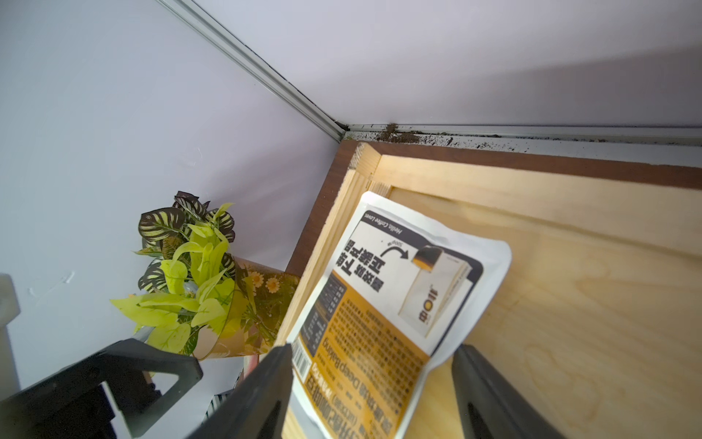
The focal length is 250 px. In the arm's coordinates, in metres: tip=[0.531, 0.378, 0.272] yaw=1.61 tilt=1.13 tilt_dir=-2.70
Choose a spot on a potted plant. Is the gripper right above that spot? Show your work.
Potted plant: pixel (190, 285)
Where the gripper would land: (378, 362)
Gap right in the picture ≈ -0.350 m
Gap up in the picture ≈ 0.096 m
Picture right, in the arm's axes = (cos(yaw), sin(yaw)) = (cos(1.61), sin(1.61)) = (-0.039, 0.999)
Picture up, in the arm's axes = (-sin(yaw), cos(yaw)) = (-0.999, -0.039)
Move = gap right × picture right + gap up × picture up = -0.350 × (-0.039, 0.999) + 0.096 × (-0.999, -0.039) = (-0.082, -0.353) m
New position = tip + move = (0.531, 0.378) + (-0.082, -0.353) = (0.449, 0.025) m
Distance to move = √((-0.082)² + (-0.353)²) = 0.362 m
Lined up (within 0.02 m)? 0.362 ≥ 0.02, so no
